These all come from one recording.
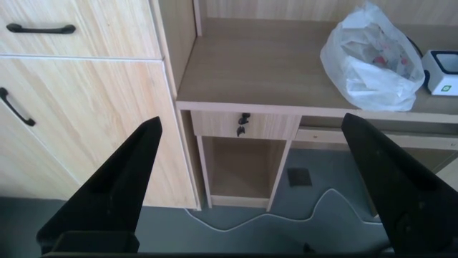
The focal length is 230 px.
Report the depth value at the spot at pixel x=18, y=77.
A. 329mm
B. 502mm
B.

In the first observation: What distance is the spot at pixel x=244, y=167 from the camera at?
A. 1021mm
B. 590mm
A.

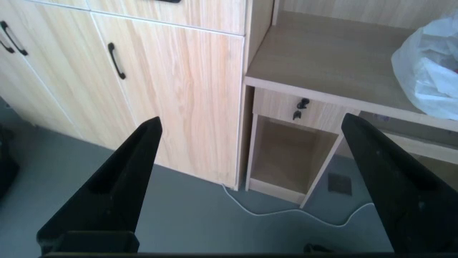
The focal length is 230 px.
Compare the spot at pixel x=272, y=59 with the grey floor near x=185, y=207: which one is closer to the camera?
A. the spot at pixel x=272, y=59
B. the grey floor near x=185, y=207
A.

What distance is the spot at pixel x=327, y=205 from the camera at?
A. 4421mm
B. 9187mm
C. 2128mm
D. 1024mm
D.

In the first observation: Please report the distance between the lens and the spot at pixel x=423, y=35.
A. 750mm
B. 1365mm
A.

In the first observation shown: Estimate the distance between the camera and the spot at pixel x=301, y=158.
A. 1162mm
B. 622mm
A.

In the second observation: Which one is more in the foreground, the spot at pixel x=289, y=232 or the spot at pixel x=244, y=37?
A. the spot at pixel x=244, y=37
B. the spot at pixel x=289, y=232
A.

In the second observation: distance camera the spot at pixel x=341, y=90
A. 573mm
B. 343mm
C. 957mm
A.

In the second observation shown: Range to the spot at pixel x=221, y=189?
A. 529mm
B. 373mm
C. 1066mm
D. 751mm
C.

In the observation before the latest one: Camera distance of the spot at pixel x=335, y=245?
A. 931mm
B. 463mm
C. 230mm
A.

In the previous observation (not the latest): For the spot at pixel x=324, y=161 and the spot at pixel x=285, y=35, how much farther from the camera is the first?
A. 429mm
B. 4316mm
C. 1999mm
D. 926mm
A.

